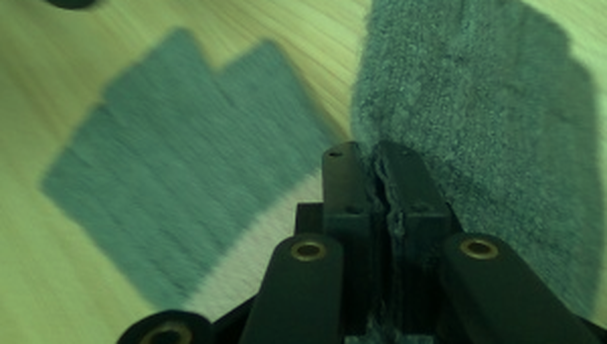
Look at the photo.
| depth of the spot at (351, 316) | 7.7 cm. |
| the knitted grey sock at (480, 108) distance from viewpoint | 13.8 cm. |
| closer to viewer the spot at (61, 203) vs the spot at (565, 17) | The spot at (565, 17). |
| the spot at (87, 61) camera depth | 21.4 cm. |
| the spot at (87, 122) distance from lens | 19.9 cm. |
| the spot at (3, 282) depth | 20.5 cm. |
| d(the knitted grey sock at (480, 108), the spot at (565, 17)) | 5.1 cm. |
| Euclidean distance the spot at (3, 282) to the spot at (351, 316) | 19.2 cm. |
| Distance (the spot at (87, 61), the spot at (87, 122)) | 3.5 cm. |
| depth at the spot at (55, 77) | 21.8 cm. |
